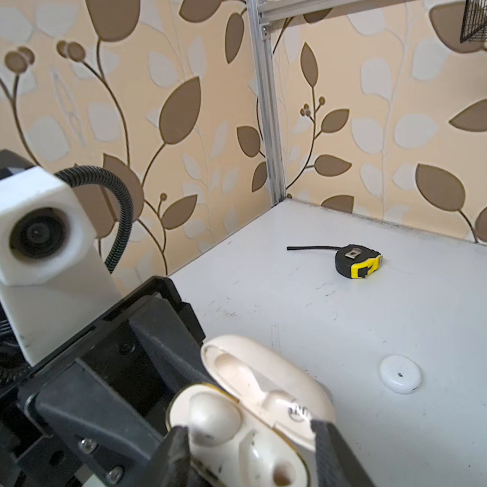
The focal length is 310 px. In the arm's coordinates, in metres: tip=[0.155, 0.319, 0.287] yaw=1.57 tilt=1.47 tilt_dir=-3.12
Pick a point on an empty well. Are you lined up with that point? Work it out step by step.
Empty well: pixel (282, 476)
Spot straight below the gripper: (254, 458)
Offset right in the image ≈ 0.008 m
Offset up in the image ≈ -0.003 m
Image right, in the arm's axes = (cos(yaw), sin(yaw)) = (cos(1.57), sin(1.57)) = (0.001, 1.000)
Image up, in the arm's axes = (-sin(yaw), cos(yaw)) = (-1.000, 0.001)
Move = offset right × image right + offset up × image up = 0.008 × (0.001, 1.000) + (-0.003) × (-1.000, 0.001) = (0.003, 0.008) m
Goal = tip + move = (0.155, 0.319) + (0.003, 0.008) = (0.158, 0.327) m
Length of the move = √(0.003² + 0.008²) = 0.009 m
Lined up (within 0.02 m)? 0.009 < 0.02, so yes
